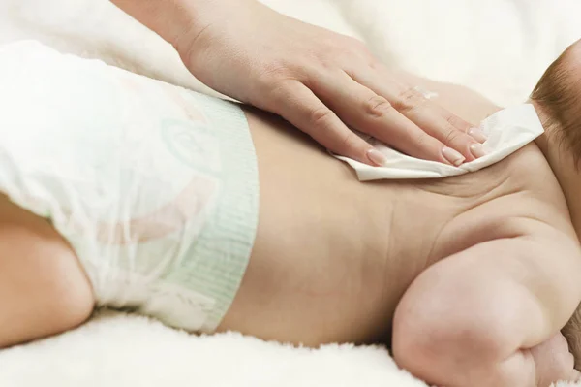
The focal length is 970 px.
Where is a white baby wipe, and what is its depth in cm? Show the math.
Pixel: (496, 146)
Edges: (358, 177), (540, 125)
Size in the image = sqrt((540 - 358)^2 + (177 - 125)^2) = 189 px
Real size ≈ 10.5 cm
Distance from the camera = focal length * real size / size in the image = 970 * 10.5 / 189 = 53.9 cm
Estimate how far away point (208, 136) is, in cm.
49.9
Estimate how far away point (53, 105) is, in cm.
46.4
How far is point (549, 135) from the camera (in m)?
0.549
